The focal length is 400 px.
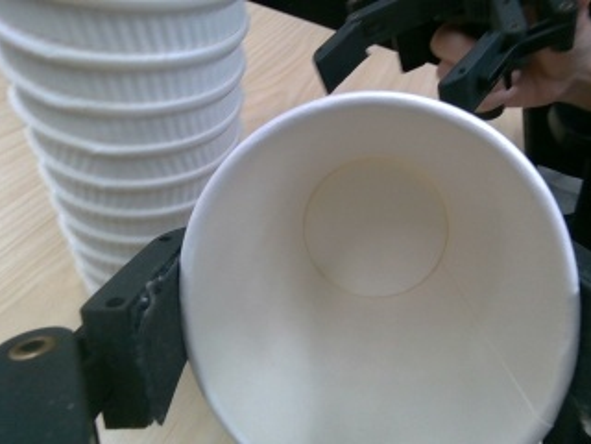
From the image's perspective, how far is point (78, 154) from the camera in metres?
0.134

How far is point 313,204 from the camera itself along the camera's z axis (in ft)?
0.340

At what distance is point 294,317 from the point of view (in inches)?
3.81

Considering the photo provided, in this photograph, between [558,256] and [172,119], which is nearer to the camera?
[558,256]

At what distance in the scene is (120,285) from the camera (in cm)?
6.7

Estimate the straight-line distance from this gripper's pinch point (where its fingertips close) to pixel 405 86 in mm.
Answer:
385

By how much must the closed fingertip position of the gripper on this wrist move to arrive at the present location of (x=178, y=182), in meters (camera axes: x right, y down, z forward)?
(-0.058, -0.022, 0.034)

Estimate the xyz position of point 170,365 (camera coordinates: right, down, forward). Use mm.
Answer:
(-22, 25, 72)

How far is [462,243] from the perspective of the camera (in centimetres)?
9.3

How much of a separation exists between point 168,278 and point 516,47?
0.617 ft

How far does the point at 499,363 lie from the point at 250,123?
0.978ft

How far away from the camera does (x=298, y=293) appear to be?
0.100 metres

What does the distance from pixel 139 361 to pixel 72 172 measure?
0.099 m

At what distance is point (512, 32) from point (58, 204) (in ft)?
0.687

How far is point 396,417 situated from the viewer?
0.082 metres

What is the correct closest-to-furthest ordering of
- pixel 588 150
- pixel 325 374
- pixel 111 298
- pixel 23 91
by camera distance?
pixel 111 298, pixel 325 374, pixel 23 91, pixel 588 150

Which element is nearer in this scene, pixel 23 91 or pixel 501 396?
pixel 501 396

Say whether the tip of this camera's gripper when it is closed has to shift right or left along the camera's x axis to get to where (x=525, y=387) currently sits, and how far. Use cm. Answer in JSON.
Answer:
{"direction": "right", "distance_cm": 2.6}

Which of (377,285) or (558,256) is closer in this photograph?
(558,256)

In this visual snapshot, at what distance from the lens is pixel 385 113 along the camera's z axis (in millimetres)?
68

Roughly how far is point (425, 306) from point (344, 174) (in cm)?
3.8

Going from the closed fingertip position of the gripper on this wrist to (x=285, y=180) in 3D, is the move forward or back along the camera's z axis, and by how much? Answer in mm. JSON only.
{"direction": "back", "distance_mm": 27}

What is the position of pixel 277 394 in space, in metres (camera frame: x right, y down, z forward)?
(-0.004, 0.036, 0.084)

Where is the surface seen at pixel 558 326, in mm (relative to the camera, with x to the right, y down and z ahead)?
(44, 17, 64)

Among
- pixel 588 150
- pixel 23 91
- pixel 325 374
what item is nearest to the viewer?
pixel 325 374

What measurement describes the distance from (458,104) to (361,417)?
0.457ft

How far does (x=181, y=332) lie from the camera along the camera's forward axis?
0.252ft
